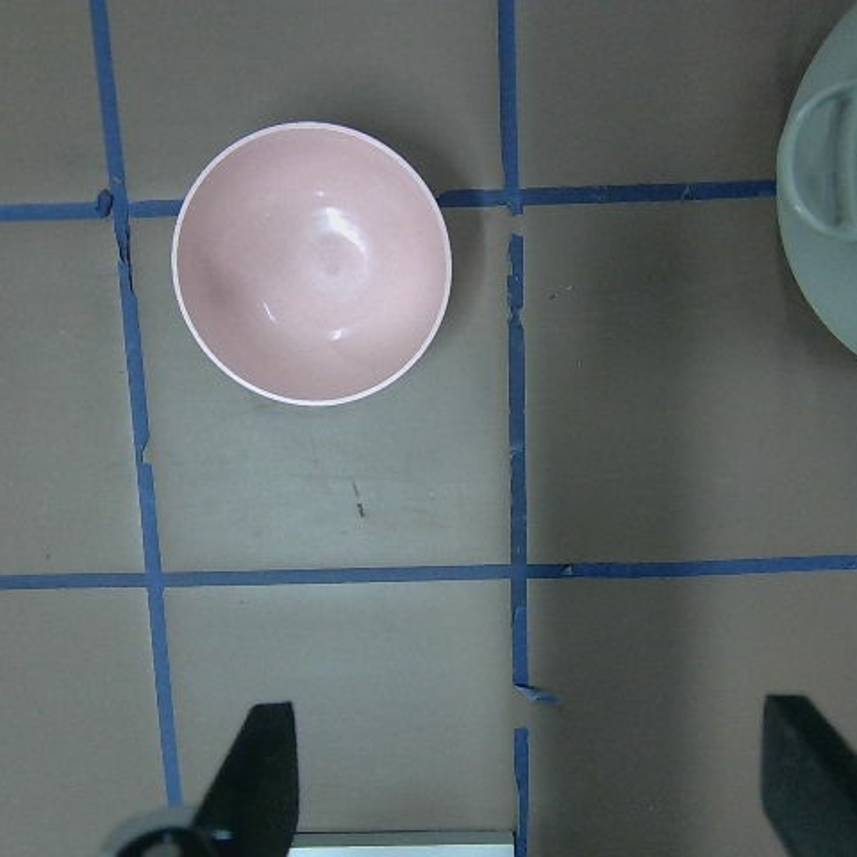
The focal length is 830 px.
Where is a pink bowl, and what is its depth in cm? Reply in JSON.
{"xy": [309, 236], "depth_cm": 49.5}
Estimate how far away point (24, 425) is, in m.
0.52
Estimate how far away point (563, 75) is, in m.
0.48
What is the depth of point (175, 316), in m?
0.51
